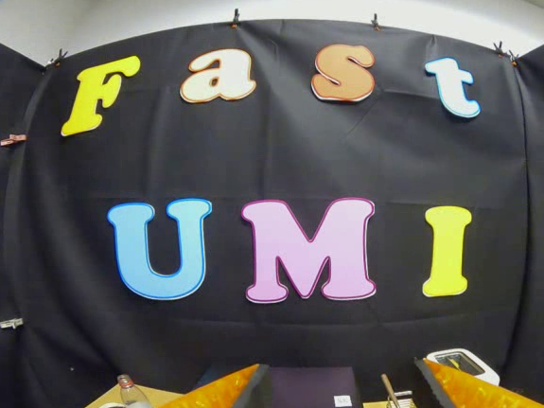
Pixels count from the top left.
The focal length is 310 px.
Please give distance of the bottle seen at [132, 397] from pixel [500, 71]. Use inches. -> 69
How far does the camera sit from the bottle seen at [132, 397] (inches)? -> 18
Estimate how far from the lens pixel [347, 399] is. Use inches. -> 17
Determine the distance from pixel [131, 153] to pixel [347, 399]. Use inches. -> 38
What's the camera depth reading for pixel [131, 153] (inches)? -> 36
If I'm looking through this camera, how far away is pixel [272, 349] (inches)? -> 31
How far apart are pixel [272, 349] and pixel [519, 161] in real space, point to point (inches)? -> 45
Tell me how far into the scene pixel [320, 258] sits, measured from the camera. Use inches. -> 32
